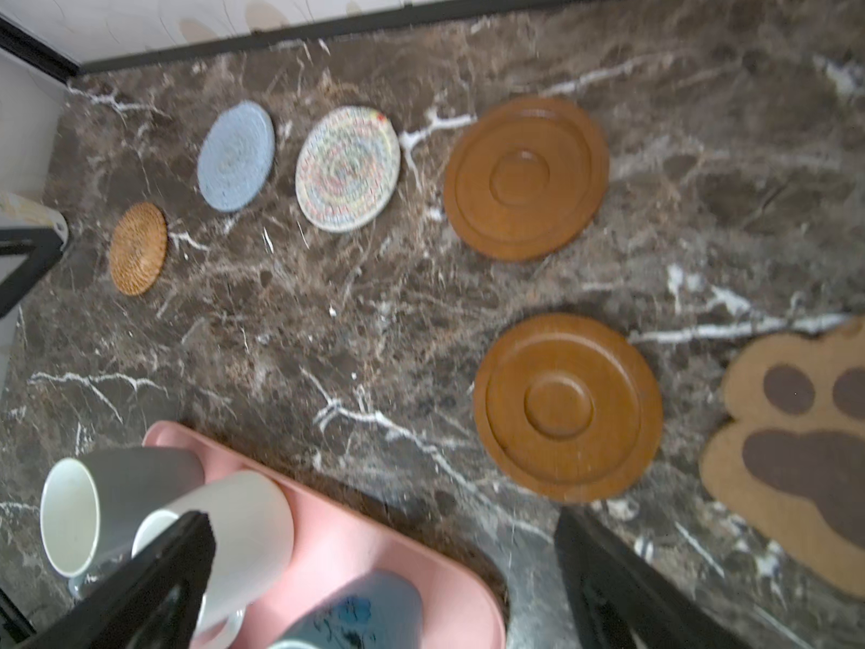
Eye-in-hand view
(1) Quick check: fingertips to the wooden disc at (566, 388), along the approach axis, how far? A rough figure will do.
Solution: 13 cm
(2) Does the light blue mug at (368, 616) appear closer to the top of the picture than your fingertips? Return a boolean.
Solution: false
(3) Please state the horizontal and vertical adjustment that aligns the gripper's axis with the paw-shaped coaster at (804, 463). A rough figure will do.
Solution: 22 cm to the right, 6 cm down
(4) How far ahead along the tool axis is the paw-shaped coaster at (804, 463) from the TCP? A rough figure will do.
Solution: 7 cm
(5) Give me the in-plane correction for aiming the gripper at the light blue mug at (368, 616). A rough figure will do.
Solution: 1 cm to the left, 15 cm down
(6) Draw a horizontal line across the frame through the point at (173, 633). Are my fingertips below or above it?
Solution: above
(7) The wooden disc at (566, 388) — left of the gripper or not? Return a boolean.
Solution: false
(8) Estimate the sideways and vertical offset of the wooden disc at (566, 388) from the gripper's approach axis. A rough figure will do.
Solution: 12 cm to the right, 5 cm down
